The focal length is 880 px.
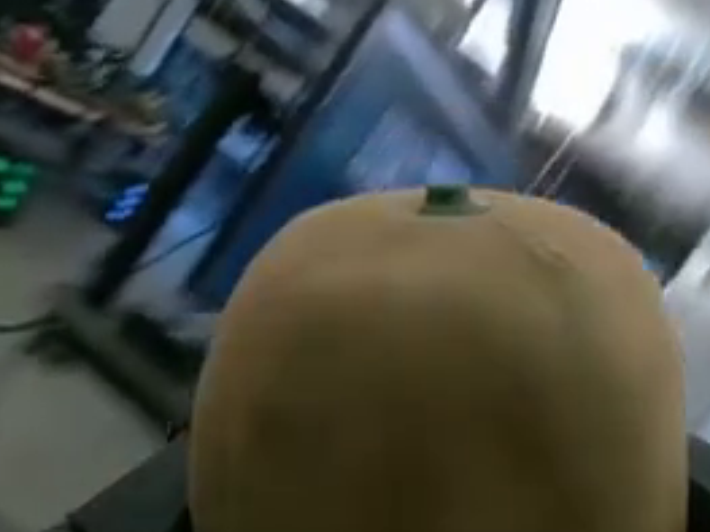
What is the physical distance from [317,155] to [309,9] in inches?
146.35

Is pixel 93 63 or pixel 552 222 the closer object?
pixel 552 222

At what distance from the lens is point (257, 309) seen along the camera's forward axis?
78 mm

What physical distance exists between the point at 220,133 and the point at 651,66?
124.41 inches

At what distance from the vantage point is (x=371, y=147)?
44.10 inches

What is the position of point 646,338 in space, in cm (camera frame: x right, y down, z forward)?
(2.6, 0.6, 7.7)

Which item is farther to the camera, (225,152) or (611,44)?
(611,44)

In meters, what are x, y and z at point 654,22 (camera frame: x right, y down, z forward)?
(1.298, -1.051, 3.817)

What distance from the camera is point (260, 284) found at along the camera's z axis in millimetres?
80

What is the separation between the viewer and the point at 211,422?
0.08 m

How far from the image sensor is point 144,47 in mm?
4897

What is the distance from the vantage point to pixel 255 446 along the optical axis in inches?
2.92

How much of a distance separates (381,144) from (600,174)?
3.14 m

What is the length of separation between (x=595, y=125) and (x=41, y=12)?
2986mm

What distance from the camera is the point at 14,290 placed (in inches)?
167.37

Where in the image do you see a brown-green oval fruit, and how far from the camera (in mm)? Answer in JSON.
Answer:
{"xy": [438, 471], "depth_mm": 72}

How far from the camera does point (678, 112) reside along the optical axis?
3921 mm

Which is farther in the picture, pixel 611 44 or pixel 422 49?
pixel 611 44
